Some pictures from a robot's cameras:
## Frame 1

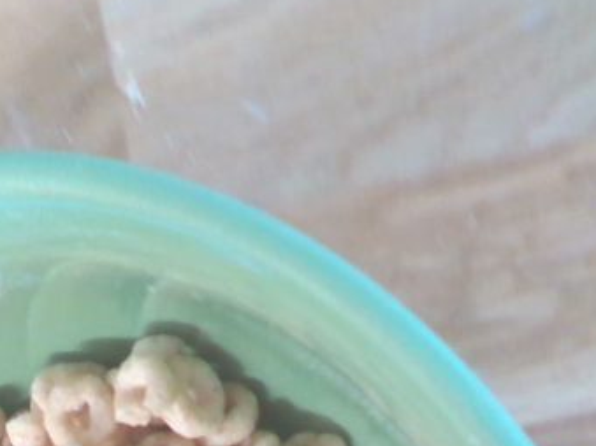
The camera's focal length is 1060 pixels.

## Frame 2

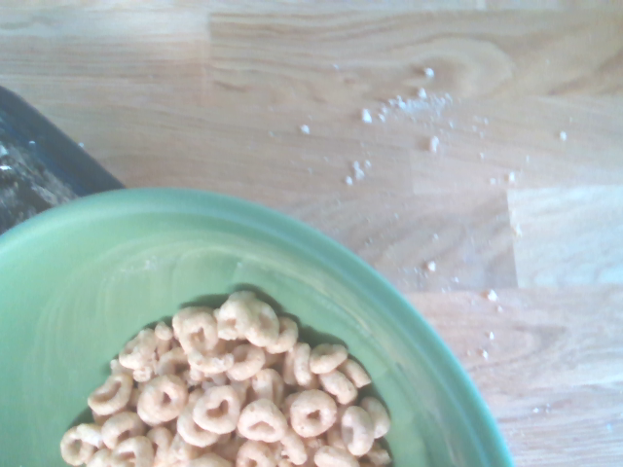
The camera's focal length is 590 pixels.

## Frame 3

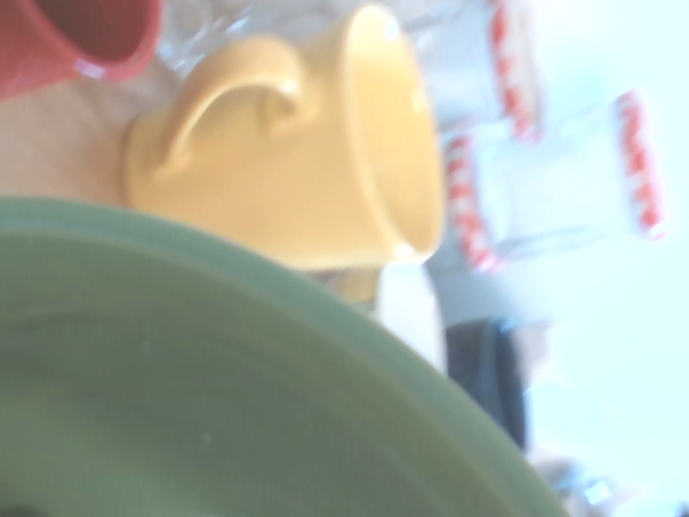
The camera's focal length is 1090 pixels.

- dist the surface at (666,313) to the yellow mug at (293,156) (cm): 32
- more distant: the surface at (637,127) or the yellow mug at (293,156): surface at (637,127)
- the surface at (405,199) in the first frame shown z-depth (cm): 19
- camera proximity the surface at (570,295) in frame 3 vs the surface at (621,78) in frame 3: surface at (621,78) in frame 3
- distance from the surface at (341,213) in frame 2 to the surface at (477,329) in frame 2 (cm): 9
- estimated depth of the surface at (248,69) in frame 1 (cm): 20
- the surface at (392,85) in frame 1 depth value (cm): 20
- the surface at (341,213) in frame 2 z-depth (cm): 29
